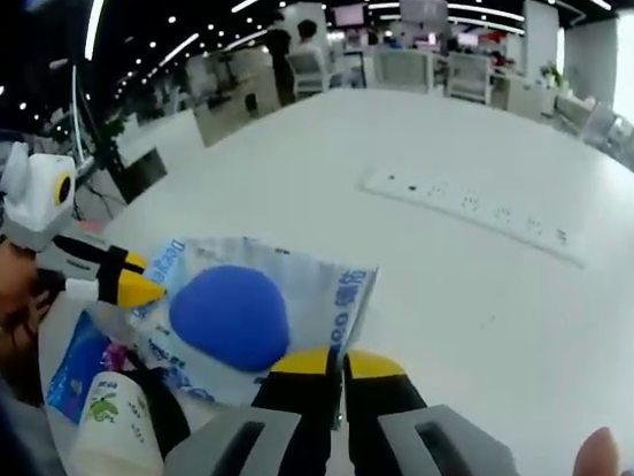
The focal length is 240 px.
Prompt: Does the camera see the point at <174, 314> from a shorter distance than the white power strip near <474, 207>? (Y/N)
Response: Y.

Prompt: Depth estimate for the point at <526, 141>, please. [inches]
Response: 13.6 inches.

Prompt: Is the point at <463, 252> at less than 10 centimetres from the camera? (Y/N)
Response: N.

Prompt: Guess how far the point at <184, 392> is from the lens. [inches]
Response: 5.5 inches.

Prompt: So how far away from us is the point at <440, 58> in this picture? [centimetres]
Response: 186.0 centimetres.

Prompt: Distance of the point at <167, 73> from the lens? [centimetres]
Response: 328.3 centimetres.

